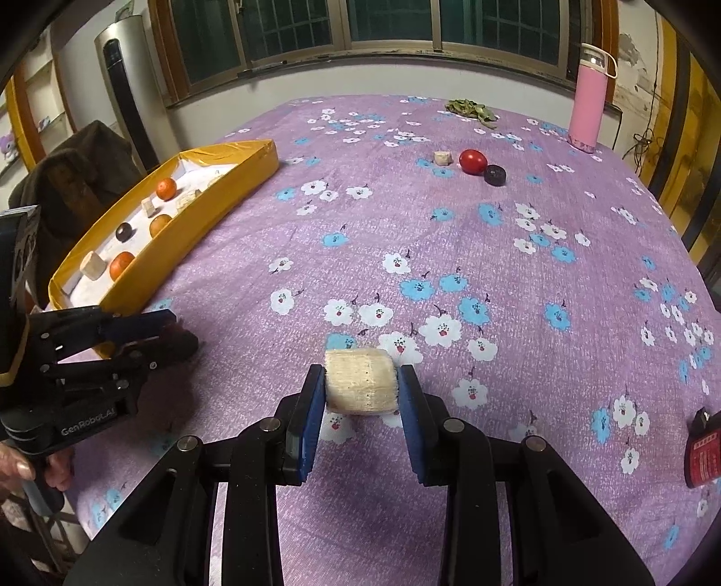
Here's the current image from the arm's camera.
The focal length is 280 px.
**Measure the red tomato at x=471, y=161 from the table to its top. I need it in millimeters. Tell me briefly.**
Its top is 26 millimetres up.

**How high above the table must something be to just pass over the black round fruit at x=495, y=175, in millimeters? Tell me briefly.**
It reaches 17 millimetres.

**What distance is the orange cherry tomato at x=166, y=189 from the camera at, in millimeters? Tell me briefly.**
About 304 millimetres from the camera.

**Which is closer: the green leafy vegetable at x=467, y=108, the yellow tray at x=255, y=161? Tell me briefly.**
The yellow tray.

